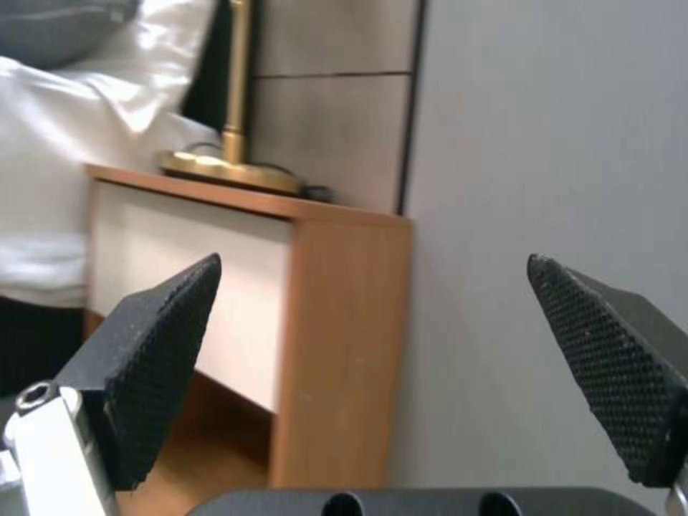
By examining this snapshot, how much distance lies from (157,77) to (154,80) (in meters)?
0.01

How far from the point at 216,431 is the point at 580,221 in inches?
27.55

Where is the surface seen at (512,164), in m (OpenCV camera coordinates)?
(0.242, -0.102, 0.501)

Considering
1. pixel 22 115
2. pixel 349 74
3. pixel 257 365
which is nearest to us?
pixel 257 365

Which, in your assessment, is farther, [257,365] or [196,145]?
[196,145]

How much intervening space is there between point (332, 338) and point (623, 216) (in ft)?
1.26

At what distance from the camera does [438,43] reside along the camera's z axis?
1.791 ft

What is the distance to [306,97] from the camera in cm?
69.4

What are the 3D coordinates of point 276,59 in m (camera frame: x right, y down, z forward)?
(-0.142, -0.313, 0.727)

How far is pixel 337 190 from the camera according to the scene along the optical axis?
2.197 ft

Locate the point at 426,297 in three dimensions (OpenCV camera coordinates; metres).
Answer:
(0.137, 0.048, 0.588)

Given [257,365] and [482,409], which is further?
[482,409]

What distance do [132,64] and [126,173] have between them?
0.588 ft

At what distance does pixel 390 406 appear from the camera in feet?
2.07

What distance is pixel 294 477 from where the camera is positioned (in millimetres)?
385

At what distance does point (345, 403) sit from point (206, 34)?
60.8cm

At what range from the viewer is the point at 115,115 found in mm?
517

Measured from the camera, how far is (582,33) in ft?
1.46

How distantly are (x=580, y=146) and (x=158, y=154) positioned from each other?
634mm

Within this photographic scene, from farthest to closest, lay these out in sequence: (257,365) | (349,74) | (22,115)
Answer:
(349,74), (22,115), (257,365)

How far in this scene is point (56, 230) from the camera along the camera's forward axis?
1.585ft

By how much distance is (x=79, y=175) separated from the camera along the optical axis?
496mm

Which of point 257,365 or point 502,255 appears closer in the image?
point 257,365
